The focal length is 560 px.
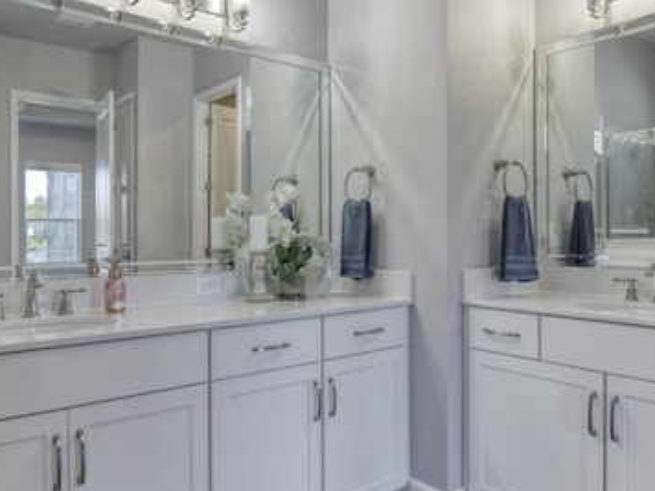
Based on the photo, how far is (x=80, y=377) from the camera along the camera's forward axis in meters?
1.50

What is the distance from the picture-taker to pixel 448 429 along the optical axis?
2279 mm

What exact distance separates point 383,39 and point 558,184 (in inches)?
40.5

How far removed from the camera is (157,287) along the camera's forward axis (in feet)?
7.19

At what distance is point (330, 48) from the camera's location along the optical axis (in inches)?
109

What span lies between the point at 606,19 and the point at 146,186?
80.4 inches

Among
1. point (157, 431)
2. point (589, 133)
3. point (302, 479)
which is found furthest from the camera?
point (589, 133)

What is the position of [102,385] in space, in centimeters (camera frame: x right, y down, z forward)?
(-61, 38, 153)

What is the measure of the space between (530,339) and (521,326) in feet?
0.19

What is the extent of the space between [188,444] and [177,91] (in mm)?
1359

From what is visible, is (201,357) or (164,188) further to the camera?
(164,188)

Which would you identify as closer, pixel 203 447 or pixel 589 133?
pixel 203 447

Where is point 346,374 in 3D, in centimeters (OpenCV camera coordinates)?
(7, 48, 215)

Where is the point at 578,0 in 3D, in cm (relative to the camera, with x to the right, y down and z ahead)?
(111, -108, 249)

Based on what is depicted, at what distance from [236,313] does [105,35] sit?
1137mm

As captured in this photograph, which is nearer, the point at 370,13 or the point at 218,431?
the point at 218,431

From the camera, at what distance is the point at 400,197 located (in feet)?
7.95

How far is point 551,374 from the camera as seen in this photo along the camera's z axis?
204 centimetres

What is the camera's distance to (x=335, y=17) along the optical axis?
2.74 metres

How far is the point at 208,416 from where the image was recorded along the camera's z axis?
175 centimetres

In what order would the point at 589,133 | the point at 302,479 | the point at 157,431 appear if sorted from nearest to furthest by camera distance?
the point at 157,431 < the point at 302,479 < the point at 589,133

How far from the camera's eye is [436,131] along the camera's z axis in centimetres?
226

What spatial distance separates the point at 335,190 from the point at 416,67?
70 centimetres
